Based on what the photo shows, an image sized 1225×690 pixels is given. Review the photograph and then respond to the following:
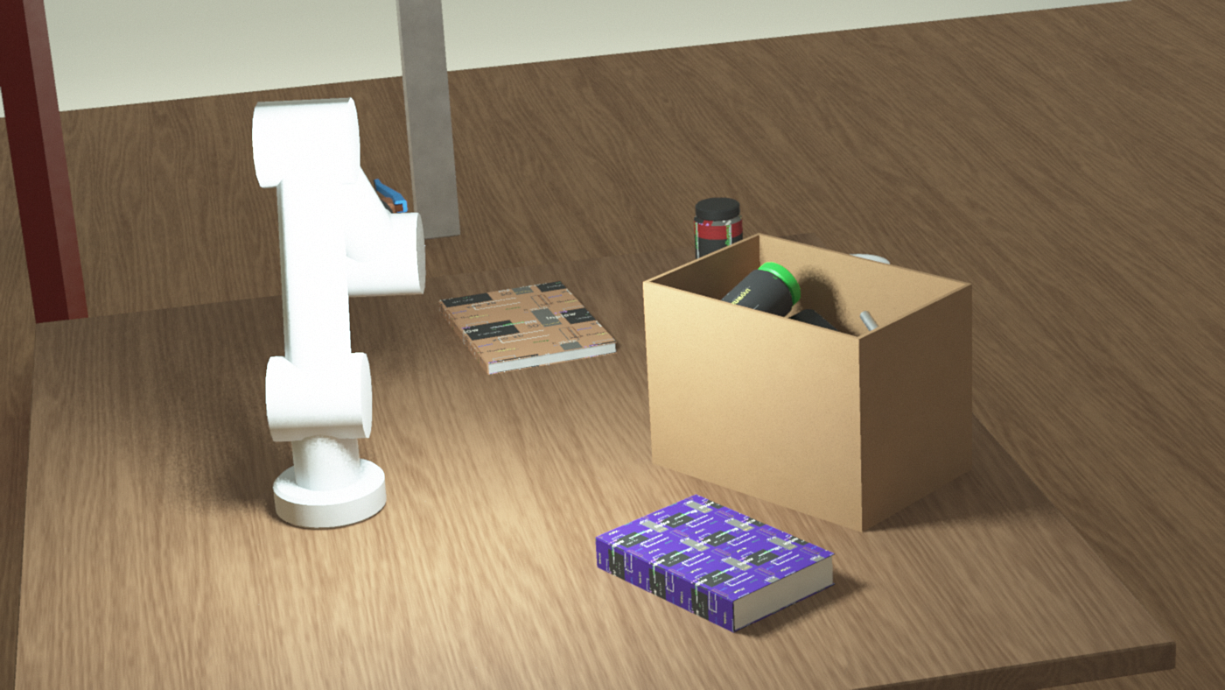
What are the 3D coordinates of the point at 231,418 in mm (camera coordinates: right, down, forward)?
(-464, 89, 2979)

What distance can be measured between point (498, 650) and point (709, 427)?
0.43 meters

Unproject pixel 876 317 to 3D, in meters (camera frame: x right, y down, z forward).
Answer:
(0.297, -0.031, 2.749)

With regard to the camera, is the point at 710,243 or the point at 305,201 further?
the point at 710,243

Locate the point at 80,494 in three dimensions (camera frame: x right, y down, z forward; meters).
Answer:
(-0.608, 0.170, 2.793)

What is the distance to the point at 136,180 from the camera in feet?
21.18

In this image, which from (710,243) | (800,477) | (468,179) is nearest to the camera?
(800,477)

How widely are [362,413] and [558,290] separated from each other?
0.69 meters

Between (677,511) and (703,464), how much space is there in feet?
0.51

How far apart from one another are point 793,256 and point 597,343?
0.39 m

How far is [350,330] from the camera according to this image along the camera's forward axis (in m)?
3.24

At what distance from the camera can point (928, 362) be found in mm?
2617

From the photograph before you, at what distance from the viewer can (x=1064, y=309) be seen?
5.22 metres

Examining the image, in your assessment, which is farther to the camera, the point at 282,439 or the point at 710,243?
the point at 710,243

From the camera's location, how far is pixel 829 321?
2800mm

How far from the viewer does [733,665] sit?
2.34m

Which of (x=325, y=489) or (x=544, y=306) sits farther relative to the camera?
(x=544, y=306)

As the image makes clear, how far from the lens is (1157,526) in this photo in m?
4.23

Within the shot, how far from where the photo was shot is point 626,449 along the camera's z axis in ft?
9.28

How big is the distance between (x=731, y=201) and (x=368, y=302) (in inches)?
20.28

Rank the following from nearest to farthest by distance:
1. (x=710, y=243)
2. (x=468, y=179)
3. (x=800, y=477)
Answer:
(x=800, y=477), (x=710, y=243), (x=468, y=179)

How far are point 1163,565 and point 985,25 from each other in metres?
3.65

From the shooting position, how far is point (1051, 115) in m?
6.56
